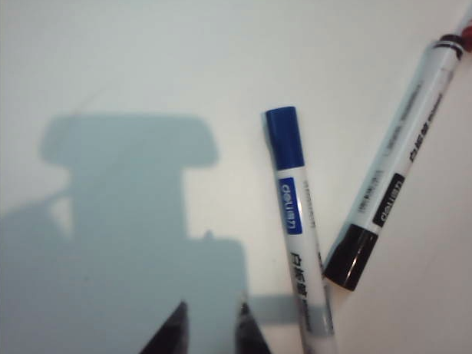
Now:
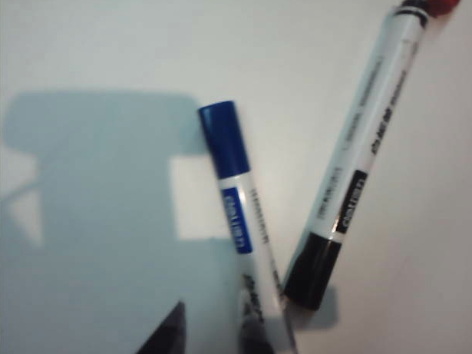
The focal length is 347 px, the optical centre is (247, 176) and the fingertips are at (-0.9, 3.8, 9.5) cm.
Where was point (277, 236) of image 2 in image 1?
[322, 224]
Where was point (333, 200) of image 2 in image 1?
[373, 198]
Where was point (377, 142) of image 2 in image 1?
[415, 151]
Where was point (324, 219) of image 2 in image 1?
[364, 213]
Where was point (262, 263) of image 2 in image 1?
[308, 244]
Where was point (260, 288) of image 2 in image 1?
[305, 265]
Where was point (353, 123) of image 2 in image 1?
[394, 134]
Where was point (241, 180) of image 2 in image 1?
[296, 172]
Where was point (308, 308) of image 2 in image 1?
[345, 288]
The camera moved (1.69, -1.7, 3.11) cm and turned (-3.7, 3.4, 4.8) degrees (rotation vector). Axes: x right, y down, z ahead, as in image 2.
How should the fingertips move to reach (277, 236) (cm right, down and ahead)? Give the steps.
Same point in image 1: (322, 224)
Lens distortion: small
With the camera's turn undone = (322, 224) rotated by (3.7, -3.4, -4.8) degrees = (303, 195)
Parallax in y = 195 - 236 = -41 px
Pixels from centre = 195 - 176 = 19 px
Depth = (focal length × move down - pixels from centre × move ahead) / parallax = (347 × (-1.7) - 19 × 3.11) / (-41) = (-589.9 - 59.09) / (-41) = -648.99 / (-41) = 15.8 cm
Right of the camera = (x - centre x) × depth / focal length = (277 - 247) × 15.8 / 347 = 1.4 cm
Down from the camera = (y - centre y) × depth / focal length = (236 - 176) × 15.8 / 347 = 2.7 cm
From the fingertips = (right, down, depth) - fingertips = (1.4, 2.7, 15.8) - (-0.9, 3.8, 9.5) = (2.3, -1.1, 6.3) cm
Would closing now pinch that exact spot? no
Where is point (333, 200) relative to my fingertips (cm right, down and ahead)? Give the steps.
Same point in image 1: (373, 198)
Lens distortion: small
With the camera's turn undone = (373, 198) rotated by (3.7, -3.4, -4.8) degrees = (350, 166)
Parallax in y = 166 - 200 = -34 px
Pixels from centre = 166 - 176 = -10 px
Depth = (focal length × move down - pixels from centre × move ahead) / parallax = (347 × (-1.7) - (-10) × 3.11) / (-34) = (-589.9 - (-31.1)) / (-34) = -558.8 / (-34) = 16.4 cm
Right of the camera = (x - centre x) × depth / focal length = (333 - 247) × 16.4 / 347 = 4.1 cm
Down from the camera = (y - centre y) × depth / focal length = (200 - 176) × 16.4 / 347 = 1.1 cm
From the fingertips = (right, down, depth) - fingertips = (4.1, 1.1, 16.4) - (-0.9, 3.8, 9.5) = (5.0, -2.7, 6.9) cm
Would closing now pinch that exact spot? no
